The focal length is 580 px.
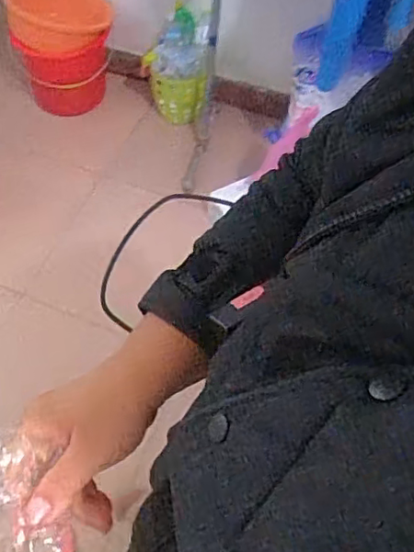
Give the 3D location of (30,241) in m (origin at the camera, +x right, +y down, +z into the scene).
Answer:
(-0.573, -0.113, 1.851)

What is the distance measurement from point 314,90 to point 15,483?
169.8 cm

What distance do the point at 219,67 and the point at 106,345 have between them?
3.328ft

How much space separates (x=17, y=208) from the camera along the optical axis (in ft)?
6.182

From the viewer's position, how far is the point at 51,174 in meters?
1.926

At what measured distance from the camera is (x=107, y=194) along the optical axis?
1994 mm

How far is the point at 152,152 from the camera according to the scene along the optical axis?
2030mm

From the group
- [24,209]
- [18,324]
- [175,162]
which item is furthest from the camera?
[175,162]

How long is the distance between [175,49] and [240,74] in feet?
0.948

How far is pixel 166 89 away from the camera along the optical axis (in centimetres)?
191.9

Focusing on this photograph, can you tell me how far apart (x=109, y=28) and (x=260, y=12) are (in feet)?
1.856

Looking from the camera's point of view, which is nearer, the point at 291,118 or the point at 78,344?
the point at 78,344

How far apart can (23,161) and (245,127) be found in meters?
0.813

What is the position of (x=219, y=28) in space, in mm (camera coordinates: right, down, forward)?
(38, -728, 1640)

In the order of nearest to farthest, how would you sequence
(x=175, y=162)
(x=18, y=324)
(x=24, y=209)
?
(x=18, y=324)
(x=24, y=209)
(x=175, y=162)

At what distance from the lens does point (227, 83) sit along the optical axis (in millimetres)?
2008

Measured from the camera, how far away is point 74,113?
2.122 metres

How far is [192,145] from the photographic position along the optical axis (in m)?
2.077

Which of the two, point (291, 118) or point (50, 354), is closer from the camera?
point (50, 354)

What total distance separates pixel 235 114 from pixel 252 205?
5.688 ft

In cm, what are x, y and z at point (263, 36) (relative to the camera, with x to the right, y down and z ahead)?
(19.8, -83.1, 195.0)

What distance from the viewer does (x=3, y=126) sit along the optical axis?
6.375 feet

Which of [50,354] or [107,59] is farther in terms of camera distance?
[107,59]
